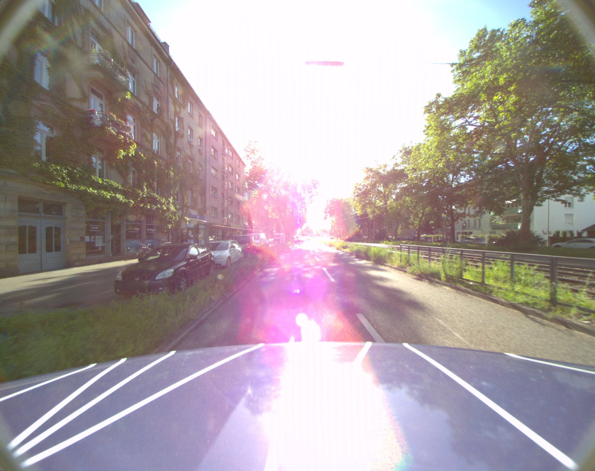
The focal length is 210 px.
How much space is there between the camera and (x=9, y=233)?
860 centimetres

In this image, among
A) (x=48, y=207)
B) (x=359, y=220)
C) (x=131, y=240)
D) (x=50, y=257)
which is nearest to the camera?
(x=50, y=257)

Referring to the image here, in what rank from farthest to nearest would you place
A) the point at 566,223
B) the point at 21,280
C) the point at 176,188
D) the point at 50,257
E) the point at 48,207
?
the point at 566,223 > the point at 176,188 > the point at 48,207 > the point at 50,257 > the point at 21,280

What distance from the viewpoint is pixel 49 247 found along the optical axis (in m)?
11.2

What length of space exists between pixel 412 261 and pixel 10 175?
55.3 ft

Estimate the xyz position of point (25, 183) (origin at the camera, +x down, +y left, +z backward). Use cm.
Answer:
(-232, 1175, -899)

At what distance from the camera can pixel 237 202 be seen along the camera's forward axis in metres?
40.6

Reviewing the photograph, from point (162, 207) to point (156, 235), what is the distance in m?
2.55

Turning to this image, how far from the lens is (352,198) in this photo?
4743 cm

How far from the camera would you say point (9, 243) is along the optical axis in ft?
28.4

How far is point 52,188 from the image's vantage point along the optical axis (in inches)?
391

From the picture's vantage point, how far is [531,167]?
20416 millimetres

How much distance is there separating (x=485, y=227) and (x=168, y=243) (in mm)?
58978

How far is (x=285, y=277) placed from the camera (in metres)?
8.70

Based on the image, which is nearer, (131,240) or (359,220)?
(131,240)

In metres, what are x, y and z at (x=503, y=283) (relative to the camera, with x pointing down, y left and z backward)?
(1.34, -6.01, -6.13)

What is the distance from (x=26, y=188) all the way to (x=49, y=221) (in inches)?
68.0

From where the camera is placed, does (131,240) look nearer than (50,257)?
No

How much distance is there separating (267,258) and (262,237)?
942cm

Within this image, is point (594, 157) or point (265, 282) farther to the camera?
point (594, 157)

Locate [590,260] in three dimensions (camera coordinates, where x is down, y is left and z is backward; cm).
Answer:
(154, -1996, -1427)

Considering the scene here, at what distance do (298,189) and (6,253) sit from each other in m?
29.1

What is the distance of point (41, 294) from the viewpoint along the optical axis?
271 inches
